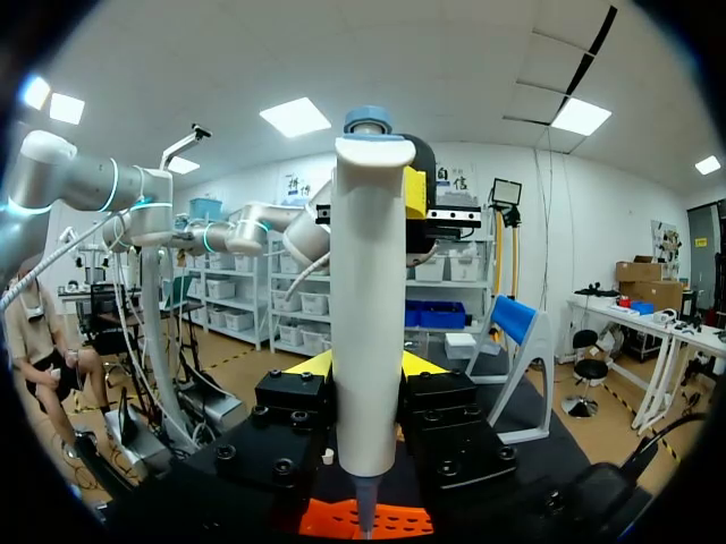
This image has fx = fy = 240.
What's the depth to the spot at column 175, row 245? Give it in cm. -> Roughly 77.6 cm.
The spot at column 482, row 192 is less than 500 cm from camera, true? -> yep
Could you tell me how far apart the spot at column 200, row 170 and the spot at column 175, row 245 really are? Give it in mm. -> Somewhere around 3611 mm.
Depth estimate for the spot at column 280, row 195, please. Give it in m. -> Roughly 3.182 m from the viewpoint.
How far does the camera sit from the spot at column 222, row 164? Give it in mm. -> About 3183 mm from the camera.
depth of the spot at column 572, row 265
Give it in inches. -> It's 84.1 in away.
